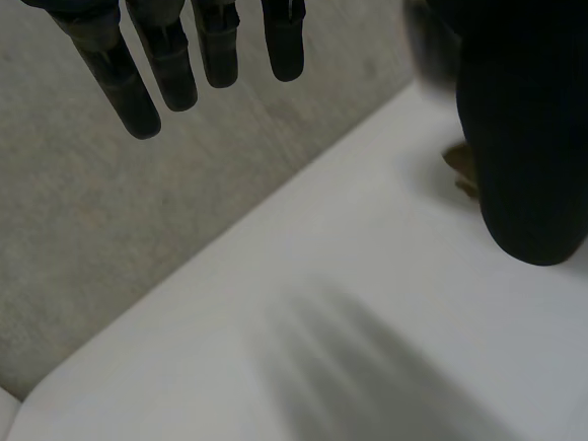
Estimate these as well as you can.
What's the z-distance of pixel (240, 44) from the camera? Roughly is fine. about 62 centimeters
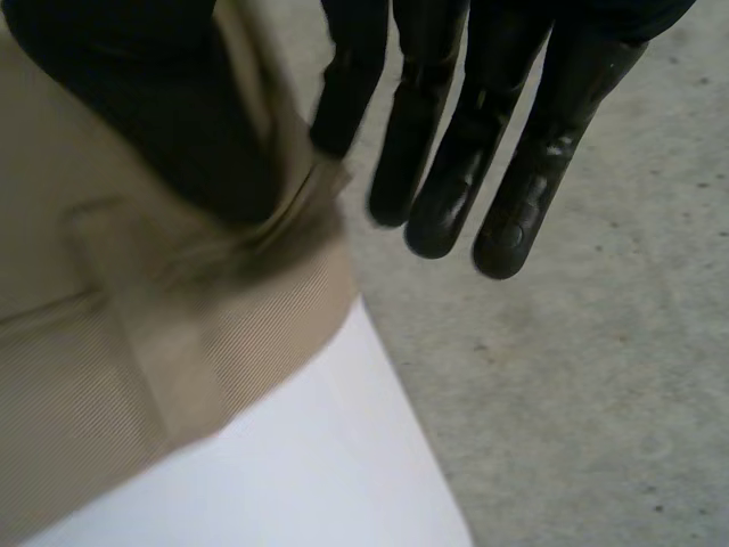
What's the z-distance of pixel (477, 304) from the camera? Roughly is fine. about 51 centimeters
